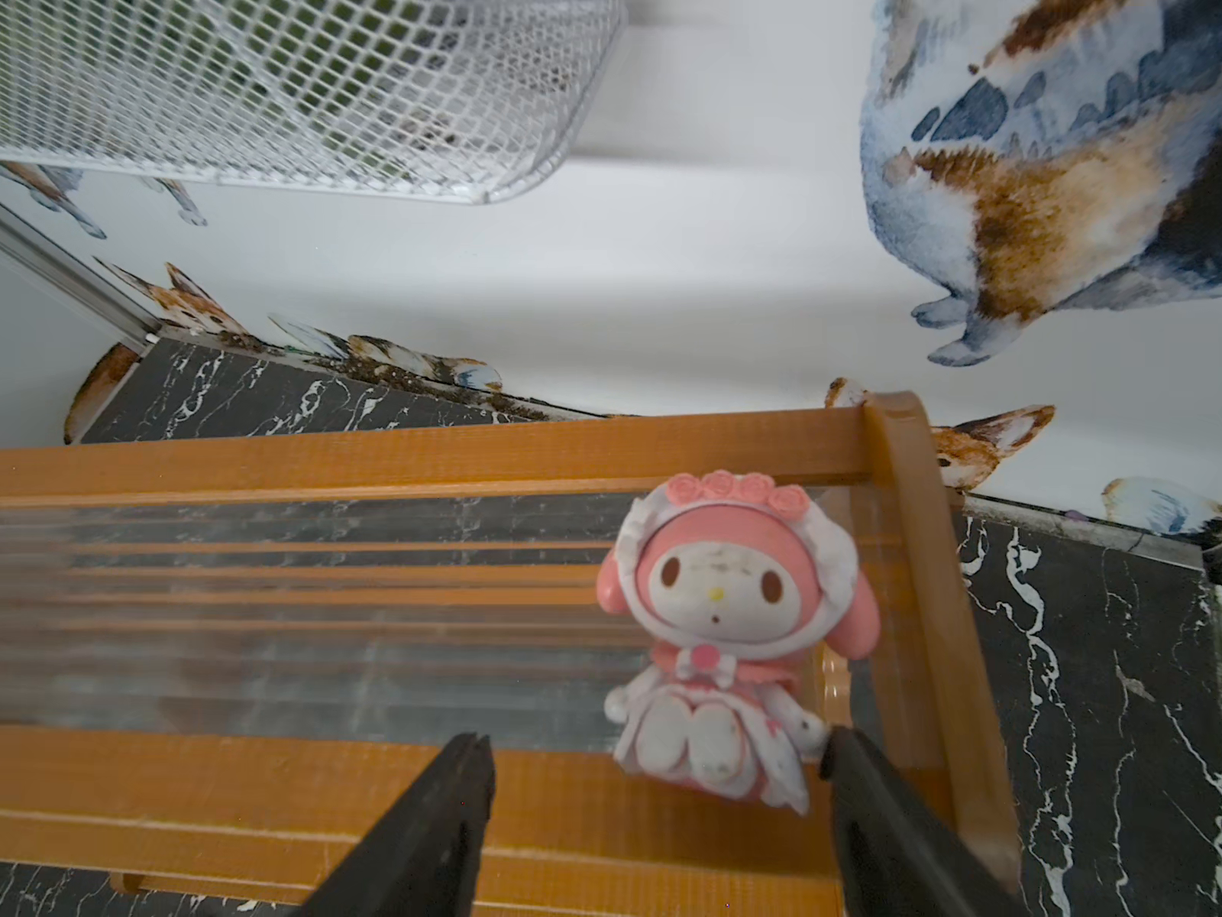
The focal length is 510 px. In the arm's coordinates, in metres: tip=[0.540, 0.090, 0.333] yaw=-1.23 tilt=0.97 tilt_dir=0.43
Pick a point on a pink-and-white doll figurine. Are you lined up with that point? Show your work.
Pink-and-white doll figurine: at (728, 628)
Where the gripper would land, going straight down: (662, 757)
Offset right in the image ≈ 0.013 m
Offset up in the image ≈ 0.021 m
Image right, in the arm's axes = (cos(yaw), sin(yaw)) = (cos(-1.23), sin(-1.23)) = (0.334, -0.942)
Image up, in the arm's axes = (-sin(yaw), cos(yaw)) = (0.942, 0.334)
Move = offset right × image right + offset up × image up = 0.013 × (0.334, -0.942) + 0.021 × (0.942, 0.334) = (0.024, -0.005) m
New position = tip + move = (0.540, 0.090) + (0.024, -0.005) = (0.564, 0.085) m
Length of the move = √(0.024² + (-0.005)²) = 0.025 m
Lined up (within 0.02 m)? 0.025 ≥ 0.02, so no
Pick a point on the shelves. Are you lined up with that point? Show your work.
Shelves: at (422, 456)
Where the gripper would land, going straight down: (662, 757)
Offset right in the image ≈ -0.079 m
Offset up in the image ≈ 0.078 m
Image right, in the arm's axes = (cos(yaw), sin(yaw)) = (cos(-1.23), sin(-1.23)) = (0.334, -0.942)
Image up, in the arm's axes = (-sin(yaw), cos(yaw)) = (0.942, 0.334)
Move = offset right × image right + offset up × image up = -0.079 × (0.334, -0.942) + 0.078 × (0.942, 0.334) = (0.047, 0.100) m
New position = tip + move = (0.540, 0.090) + (0.047, 0.100) = (0.587, 0.190) m
Length of the move = √(0.047² + 0.100²) = 0.110 m
Lined up (within 0.02 m)? 0.110 ≥ 0.02, so no
